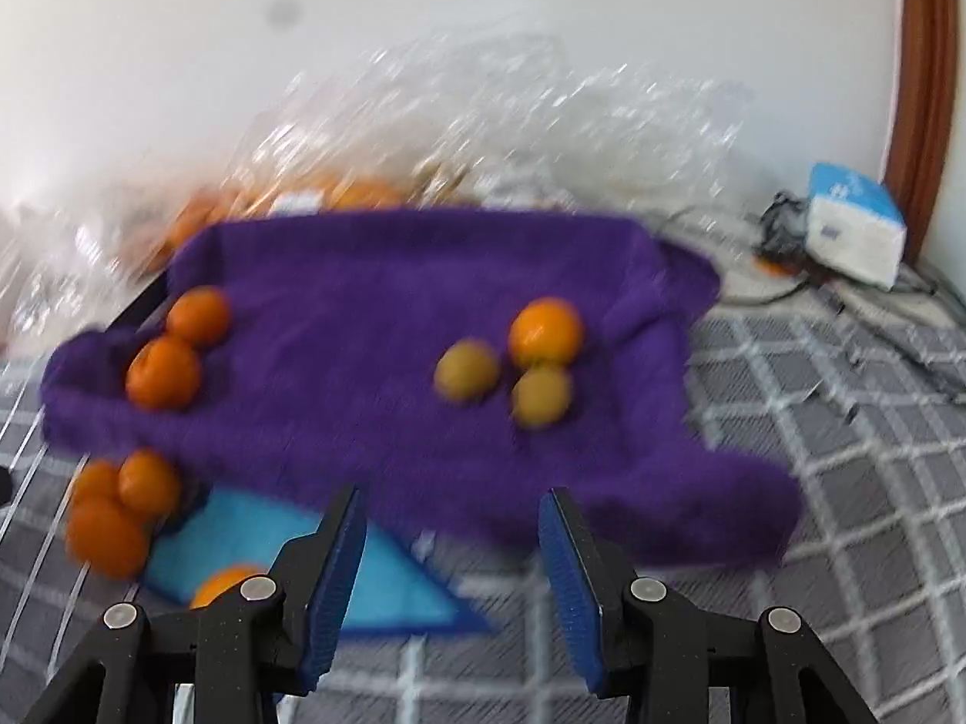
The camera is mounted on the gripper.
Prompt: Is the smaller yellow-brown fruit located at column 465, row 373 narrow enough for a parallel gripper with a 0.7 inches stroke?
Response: no

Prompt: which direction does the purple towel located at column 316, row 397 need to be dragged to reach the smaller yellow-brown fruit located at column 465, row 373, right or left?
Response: right

